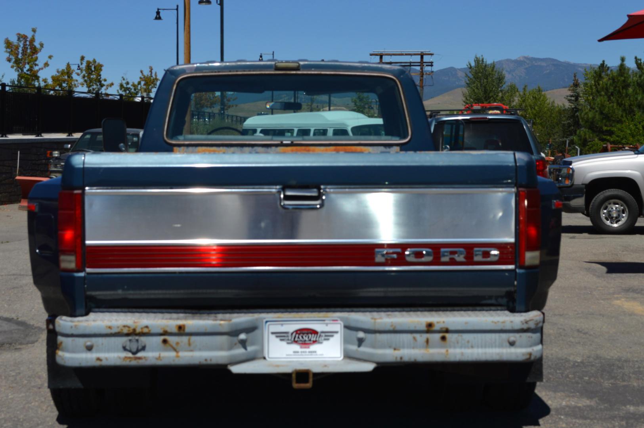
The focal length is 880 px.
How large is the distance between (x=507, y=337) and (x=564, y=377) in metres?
2.14

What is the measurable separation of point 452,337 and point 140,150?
2225 mm

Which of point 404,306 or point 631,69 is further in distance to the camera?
point 631,69

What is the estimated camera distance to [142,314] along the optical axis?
156 inches

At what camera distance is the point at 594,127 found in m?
56.1

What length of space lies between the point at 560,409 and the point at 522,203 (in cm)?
174

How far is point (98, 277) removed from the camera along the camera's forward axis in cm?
390

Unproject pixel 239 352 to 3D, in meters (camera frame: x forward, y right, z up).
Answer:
(3.91, -0.36, -0.61)

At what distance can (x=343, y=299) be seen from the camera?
4.02 meters

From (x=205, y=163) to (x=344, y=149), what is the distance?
1377 millimetres

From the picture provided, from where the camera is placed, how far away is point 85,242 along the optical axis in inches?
153

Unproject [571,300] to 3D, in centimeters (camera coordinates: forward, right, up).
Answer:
(884, 249, -87)

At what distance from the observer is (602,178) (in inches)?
598

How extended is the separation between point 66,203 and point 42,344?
331cm

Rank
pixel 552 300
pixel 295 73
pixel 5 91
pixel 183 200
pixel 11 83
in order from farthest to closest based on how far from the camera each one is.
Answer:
1. pixel 11 83
2. pixel 5 91
3. pixel 552 300
4. pixel 295 73
5. pixel 183 200

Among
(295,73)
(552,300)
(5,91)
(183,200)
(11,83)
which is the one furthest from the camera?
(11,83)

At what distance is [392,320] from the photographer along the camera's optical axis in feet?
12.9

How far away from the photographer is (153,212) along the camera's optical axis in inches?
153

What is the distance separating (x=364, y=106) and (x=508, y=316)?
2135 millimetres

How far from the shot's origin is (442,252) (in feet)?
13.0

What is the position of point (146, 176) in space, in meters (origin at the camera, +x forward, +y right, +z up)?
(3.87, -0.77, 0.16)

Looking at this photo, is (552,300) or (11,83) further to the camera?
(11,83)

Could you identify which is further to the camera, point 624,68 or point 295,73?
point 624,68
